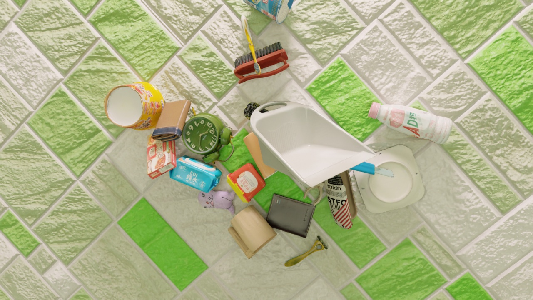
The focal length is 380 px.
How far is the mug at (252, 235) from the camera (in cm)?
103.9
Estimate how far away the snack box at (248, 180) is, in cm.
102.7
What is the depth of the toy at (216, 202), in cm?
106.4
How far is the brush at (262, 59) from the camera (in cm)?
99.1
